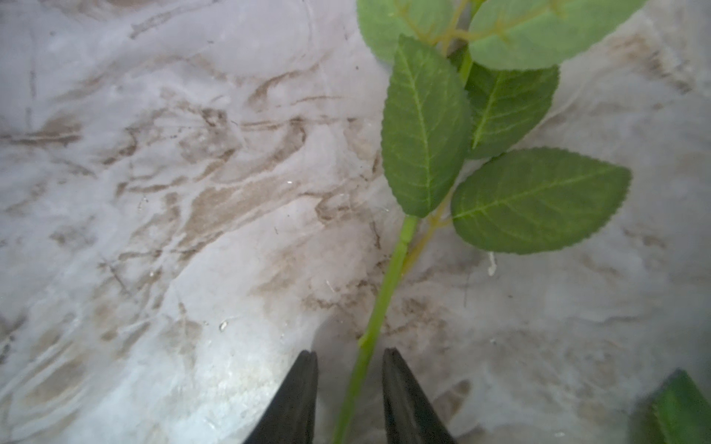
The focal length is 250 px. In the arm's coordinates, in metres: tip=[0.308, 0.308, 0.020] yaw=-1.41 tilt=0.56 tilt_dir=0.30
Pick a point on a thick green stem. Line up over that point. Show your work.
Thick green stem: pixel (366, 344)
Spot straight below the gripper: (352, 359)
Gap right in the image ≈ 0.005 m
Gap up in the image ≈ 0.006 m
Image right, in the arm's axes = (cos(yaw), sin(yaw)) = (cos(-1.41), sin(-1.41)) = (0.160, -0.987)
Image up, in the arm's axes = (-sin(yaw), cos(yaw)) = (0.987, 0.160)
Move = gap right · image right + gap up · image up = 0.005 · (0.160, -0.987) + 0.006 · (0.987, 0.160) = (0.007, -0.004) m
Target = tip + move = (0.308, 0.308) + (0.007, -0.004) = (0.315, 0.304) m
Distance to move = √(0.007² + (-0.004)²) = 0.008 m
Lined up to begin with (within 0.02 m)? 0.008 < 0.02, so yes
